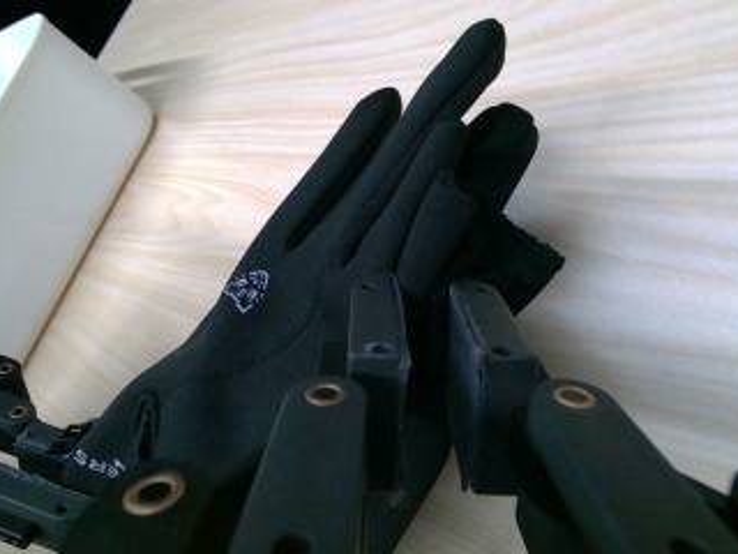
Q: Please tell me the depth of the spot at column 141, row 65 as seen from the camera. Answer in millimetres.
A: Maybe 482 millimetres.
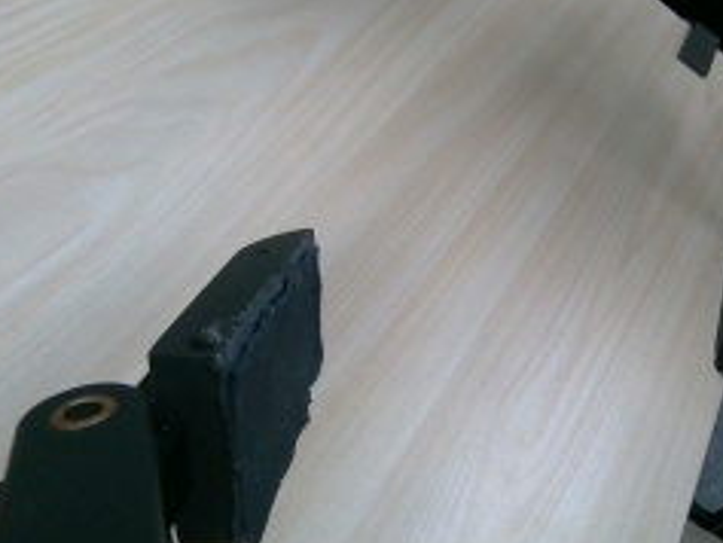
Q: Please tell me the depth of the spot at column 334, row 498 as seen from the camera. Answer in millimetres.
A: Maybe 209 millimetres.
